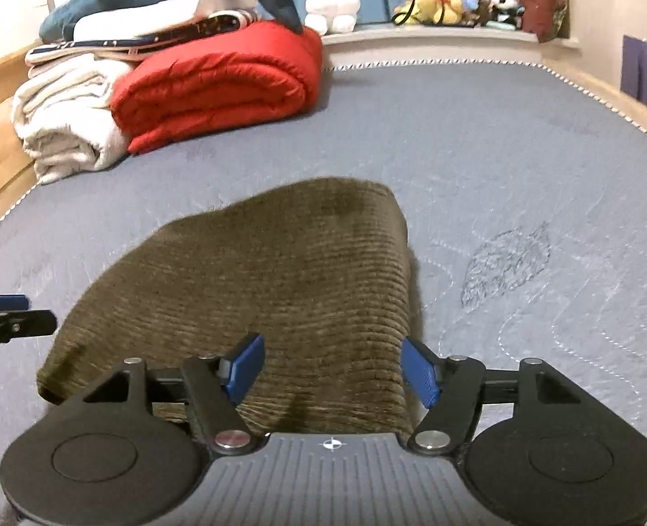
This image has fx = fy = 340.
Input: Check if the point at (622, 251) is closer to camera than the point at (380, 287).
Output: no
Input: What distance separates the point at (479, 147) from the point at (78, 234)? Give it in centimetres. A rough figure will do. Write numbers in words.
Output: eighty-two centimetres
Input: How far away does the point at (265, 294) sit from the point where this was shot? Give it in centimetres. A rough figure will do. Write numbers in words.
Output: twenty-six centimetres
Input: Checking: how far is the point at (503, 10) from my camera right now? Give it in centimetres. A rough figure will do. Write numbers in words.
Output: ninety-eight centimetres
Input: I need to know if the point at (272, 369) is closer than 40 centimetres to the camera.
Output: yes
